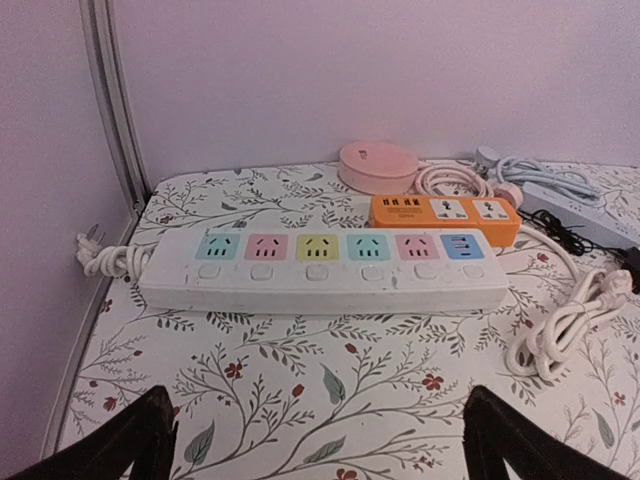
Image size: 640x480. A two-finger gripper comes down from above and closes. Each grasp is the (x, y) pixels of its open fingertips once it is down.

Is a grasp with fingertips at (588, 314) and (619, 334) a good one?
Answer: No

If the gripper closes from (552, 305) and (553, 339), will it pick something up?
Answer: No

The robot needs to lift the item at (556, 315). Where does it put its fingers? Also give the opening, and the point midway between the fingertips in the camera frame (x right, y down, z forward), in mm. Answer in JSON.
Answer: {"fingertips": [[537, 307], [571, 330]], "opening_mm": 33, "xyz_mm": [177, 63, 208]}

